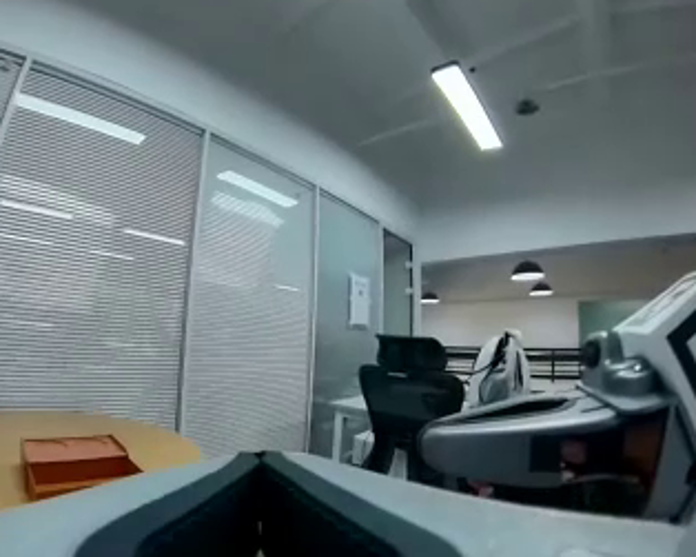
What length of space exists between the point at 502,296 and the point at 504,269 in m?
0.782

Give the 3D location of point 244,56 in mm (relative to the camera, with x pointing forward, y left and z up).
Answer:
(2246, 720, 1736)

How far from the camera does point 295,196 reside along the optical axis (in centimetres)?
259.0

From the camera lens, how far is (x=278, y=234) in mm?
2377

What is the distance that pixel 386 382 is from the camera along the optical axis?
157.3 centimetres

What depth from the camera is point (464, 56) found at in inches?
117.77

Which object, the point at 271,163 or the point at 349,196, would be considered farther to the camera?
the point at 349,196

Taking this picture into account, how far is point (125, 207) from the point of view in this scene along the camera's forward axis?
143.8cm

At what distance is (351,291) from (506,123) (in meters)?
2.910

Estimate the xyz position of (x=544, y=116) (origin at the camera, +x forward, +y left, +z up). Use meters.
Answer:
(3.720, -2.409, 1.908)

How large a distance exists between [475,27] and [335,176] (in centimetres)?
189.4

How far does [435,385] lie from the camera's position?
1423 millimetres

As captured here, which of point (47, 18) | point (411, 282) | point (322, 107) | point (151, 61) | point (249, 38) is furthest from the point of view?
point (411, 282)

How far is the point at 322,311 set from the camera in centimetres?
273.3

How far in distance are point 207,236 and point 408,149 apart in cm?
324.2

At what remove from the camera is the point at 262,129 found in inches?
92.85

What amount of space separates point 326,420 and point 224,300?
1434 mm

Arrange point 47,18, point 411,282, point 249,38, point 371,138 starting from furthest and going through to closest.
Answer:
point 411,282
point 371,138
point 249,38
point 47,18

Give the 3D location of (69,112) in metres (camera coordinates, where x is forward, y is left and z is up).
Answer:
(1.196, 1.321, 0.862)

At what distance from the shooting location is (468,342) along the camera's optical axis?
5.971 m

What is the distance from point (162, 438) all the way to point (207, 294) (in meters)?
0.997

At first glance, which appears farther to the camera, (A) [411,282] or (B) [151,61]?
(A) [411,282]

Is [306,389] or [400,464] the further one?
[306,389]
